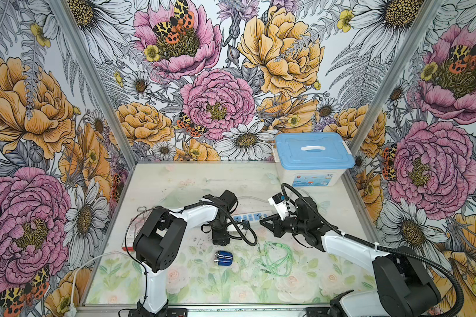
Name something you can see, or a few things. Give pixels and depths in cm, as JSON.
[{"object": "blue lidded storage box", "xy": [302, 159], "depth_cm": 101.6}]
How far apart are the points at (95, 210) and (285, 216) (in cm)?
77.3
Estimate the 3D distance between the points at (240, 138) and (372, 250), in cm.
81.5
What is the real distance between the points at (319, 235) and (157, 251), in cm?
44.3
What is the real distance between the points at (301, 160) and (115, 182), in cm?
89.6
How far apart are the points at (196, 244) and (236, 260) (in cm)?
18.2
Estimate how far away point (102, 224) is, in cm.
98.8
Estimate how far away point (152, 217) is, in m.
0.542
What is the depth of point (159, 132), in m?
1.135
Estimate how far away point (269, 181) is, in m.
1.164
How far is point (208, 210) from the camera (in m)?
0.658
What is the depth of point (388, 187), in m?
0.948
